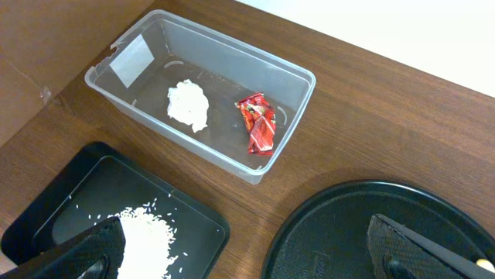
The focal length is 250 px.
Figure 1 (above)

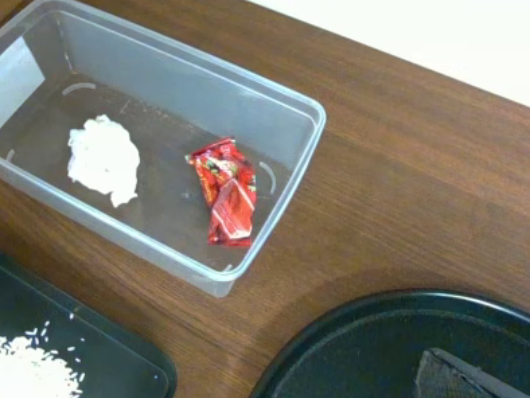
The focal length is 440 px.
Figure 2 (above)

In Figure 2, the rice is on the left.
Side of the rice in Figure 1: left.
